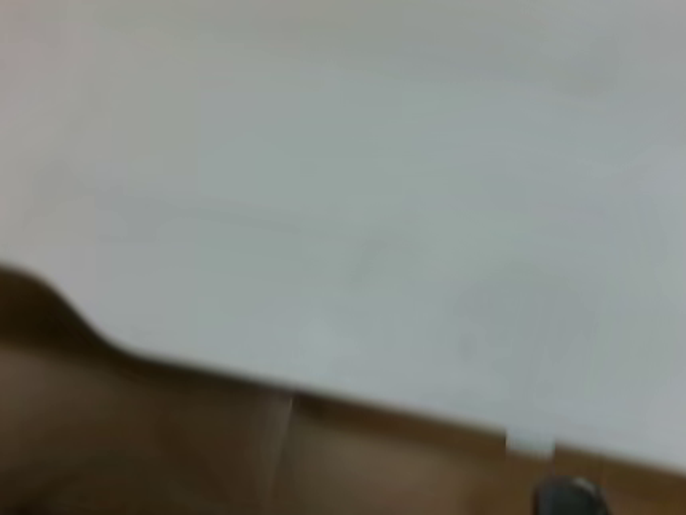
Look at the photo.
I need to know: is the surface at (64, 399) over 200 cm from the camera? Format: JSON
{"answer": false}
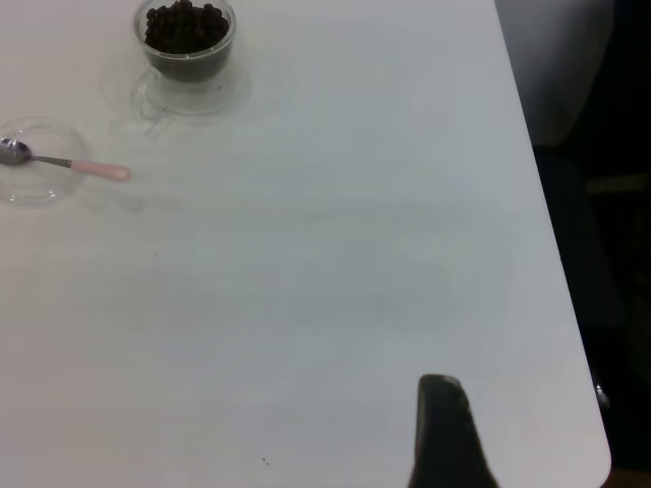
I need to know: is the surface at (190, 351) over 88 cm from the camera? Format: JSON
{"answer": false}
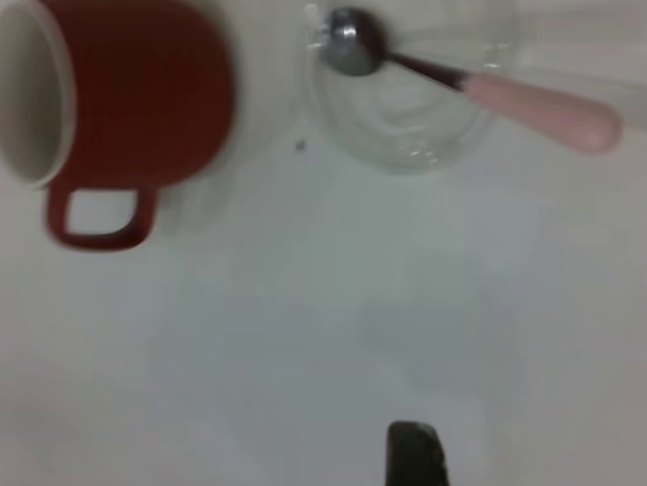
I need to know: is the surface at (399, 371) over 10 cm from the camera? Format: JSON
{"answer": true}
